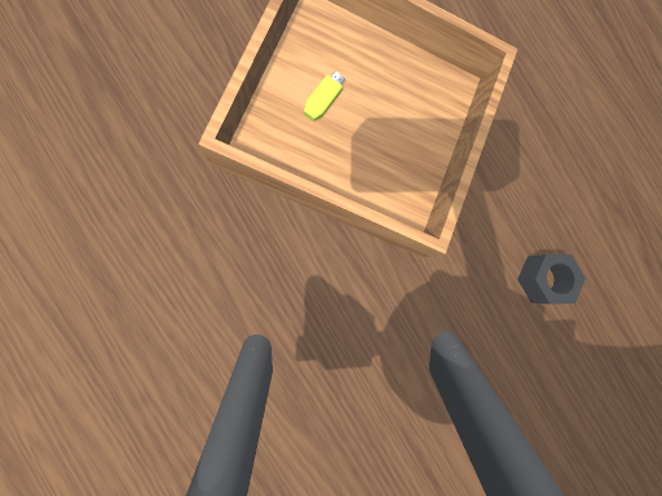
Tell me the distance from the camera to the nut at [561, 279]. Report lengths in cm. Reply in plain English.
Seen from the camera, the nut at [561, 279] lies at a depth of 23.5 centimetres.
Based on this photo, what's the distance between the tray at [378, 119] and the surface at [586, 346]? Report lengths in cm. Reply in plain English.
The tray at [378, 119] and the surface at [586, 346] sit about 21.3 centimetres from each other.
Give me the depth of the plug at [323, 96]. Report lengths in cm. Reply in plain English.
Measured from the camera, the plug at [323, 96] is 21.6 centimetres away.
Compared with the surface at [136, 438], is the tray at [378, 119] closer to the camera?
nope
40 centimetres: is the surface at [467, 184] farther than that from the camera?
nope
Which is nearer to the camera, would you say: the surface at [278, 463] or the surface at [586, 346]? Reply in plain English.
Of the surface at [278, 463] and the surface at [586, 346], the shallower in depth is the surface at [278, 463].
